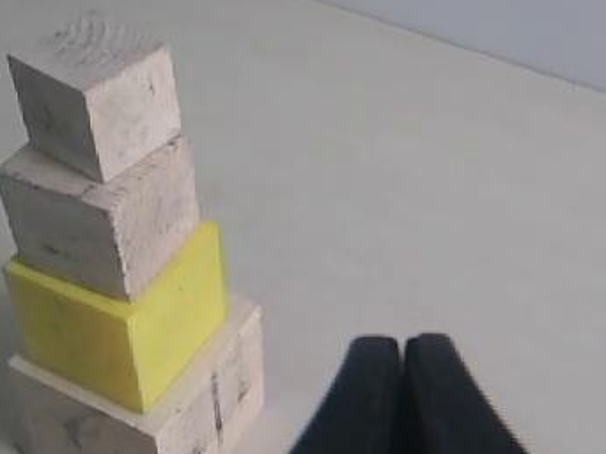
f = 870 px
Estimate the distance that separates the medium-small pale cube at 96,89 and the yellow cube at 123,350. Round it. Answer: 0.11 m
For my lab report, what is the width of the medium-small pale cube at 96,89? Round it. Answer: 0.06 m
